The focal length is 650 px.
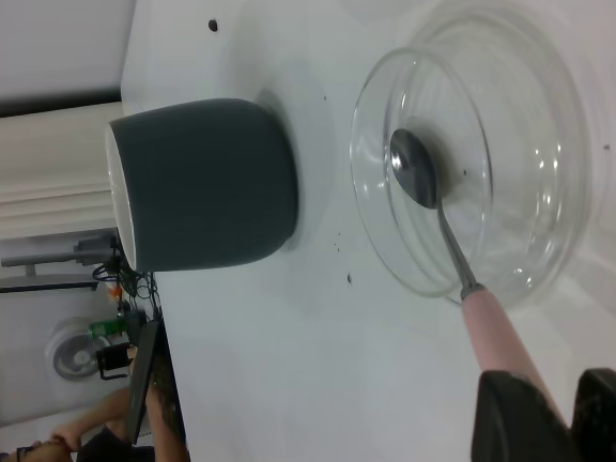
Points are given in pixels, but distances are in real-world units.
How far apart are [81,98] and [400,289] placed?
812 millimetres

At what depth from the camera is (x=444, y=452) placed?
25.5 cm

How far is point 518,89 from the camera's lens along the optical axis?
18.4cm

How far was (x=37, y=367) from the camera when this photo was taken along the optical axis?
292.8 cm

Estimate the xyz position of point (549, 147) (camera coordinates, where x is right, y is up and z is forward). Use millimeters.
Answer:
(64, 22, 177)

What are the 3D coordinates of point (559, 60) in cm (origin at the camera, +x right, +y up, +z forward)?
(6.4, 4.3, 16.8)

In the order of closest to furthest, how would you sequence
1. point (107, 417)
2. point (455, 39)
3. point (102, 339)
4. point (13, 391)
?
point (455, 39), point (107, 417), point (102, 339), point (13, 391)

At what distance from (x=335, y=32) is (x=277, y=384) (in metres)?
0.259

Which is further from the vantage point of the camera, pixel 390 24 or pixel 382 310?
pixel 382 310

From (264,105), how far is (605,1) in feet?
0.794

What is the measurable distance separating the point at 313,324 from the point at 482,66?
20.1 cm

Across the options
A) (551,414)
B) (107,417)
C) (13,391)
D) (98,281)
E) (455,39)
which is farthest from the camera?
(13,391)

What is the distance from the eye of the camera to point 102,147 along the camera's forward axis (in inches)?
36.73

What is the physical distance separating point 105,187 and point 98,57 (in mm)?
189

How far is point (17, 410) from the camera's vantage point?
9.617 feet

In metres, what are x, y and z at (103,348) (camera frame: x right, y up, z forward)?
(-0.797, -0.456, 2.519)

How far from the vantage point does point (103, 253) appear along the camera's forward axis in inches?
88.25

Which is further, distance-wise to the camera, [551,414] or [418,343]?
[418,343]

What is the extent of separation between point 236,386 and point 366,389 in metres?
0.282

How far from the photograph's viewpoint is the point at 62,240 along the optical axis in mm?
2248

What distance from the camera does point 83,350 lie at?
9.530 feet

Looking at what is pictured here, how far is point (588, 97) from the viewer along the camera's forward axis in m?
0.162

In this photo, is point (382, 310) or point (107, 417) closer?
point (382, 310)
